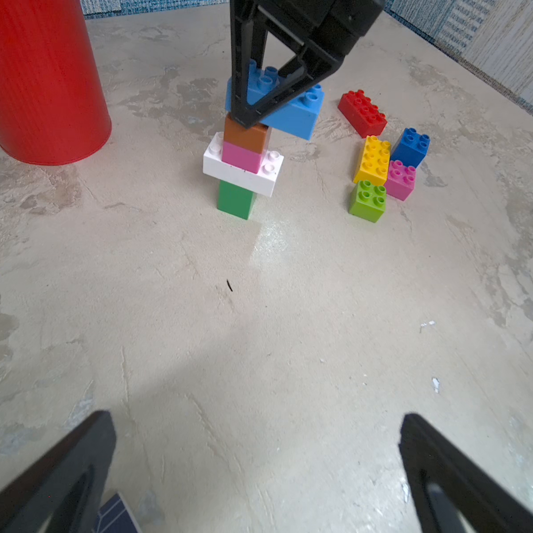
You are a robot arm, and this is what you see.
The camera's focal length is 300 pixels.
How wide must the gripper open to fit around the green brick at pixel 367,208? 3.7 centimeters
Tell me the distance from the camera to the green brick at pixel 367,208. 31.2 centimeters
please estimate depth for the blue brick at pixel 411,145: 35.0 centimeters
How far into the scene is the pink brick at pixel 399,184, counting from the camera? 33.6 centimeters
